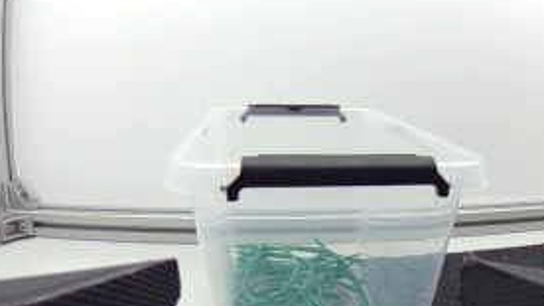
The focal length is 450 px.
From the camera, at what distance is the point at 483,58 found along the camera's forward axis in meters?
0.605

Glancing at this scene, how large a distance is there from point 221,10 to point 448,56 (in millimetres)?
329

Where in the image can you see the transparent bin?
[320, 224]

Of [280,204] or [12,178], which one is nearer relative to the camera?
[280,204]

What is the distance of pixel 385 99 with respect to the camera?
614 mm

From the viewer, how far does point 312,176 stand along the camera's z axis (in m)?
0.227

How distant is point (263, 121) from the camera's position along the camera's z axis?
1.645 feet

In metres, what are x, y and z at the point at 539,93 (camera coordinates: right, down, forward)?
(0.424, -0.095, 0.619)

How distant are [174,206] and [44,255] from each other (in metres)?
0.203

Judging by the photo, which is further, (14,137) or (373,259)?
(14,137)

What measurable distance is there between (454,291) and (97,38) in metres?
0.557

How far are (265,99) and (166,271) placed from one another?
1.737 feet

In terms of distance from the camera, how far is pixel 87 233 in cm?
59.7

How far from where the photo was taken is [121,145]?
0.616m

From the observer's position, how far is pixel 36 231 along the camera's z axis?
0.590 meters

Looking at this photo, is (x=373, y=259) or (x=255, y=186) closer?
(x=255, y=186)

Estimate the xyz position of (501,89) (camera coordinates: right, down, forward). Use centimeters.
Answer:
(34.9, -9.7, 61.5)

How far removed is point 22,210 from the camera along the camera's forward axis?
23.06 inches
